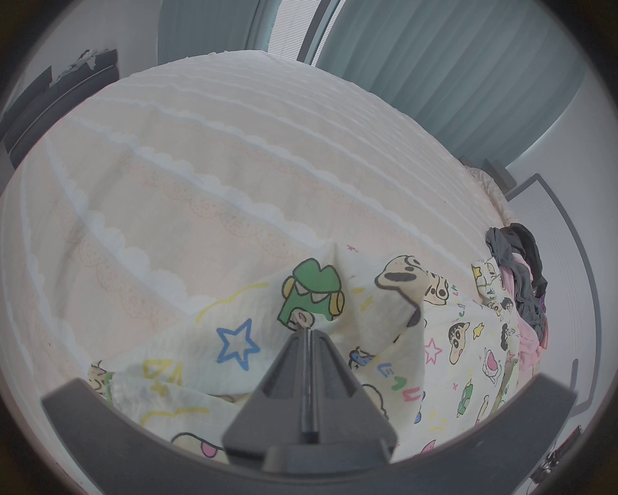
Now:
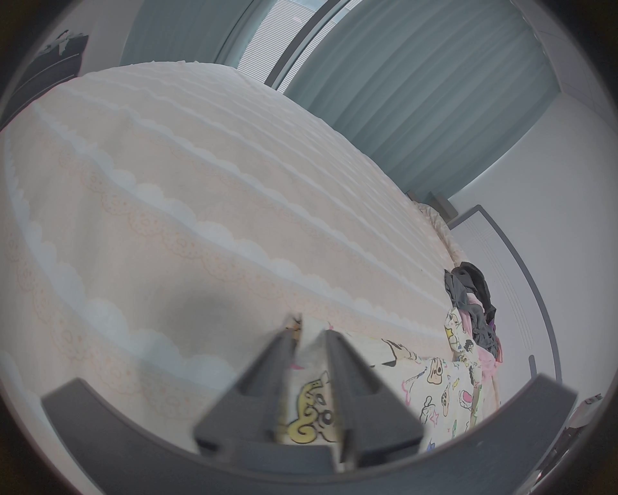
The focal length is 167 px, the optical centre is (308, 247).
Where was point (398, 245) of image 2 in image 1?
[413, 171]
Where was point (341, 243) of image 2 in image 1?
[321, 141]
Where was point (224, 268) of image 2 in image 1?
[214, 137]
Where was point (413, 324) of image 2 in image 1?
[410, 226]
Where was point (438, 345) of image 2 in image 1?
[455, 273]
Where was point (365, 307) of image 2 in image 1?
[331, 178]
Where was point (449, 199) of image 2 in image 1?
[507, 167]
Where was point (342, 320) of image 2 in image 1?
[296, 174]
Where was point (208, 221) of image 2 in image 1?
[213, 122]
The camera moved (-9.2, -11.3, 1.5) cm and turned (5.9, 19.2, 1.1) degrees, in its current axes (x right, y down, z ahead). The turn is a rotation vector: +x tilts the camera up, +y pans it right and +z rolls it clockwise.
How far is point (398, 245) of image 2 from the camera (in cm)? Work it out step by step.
In image 1: (413, 171)
Lens distortion: too large to triangulate
Estimated depth ≈ 32.4 cm
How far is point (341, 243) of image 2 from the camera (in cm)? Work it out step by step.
In image 1: (321, 141)
Lens distortion: too large to triangulate
Estimated depth ≈ 19.1 cm
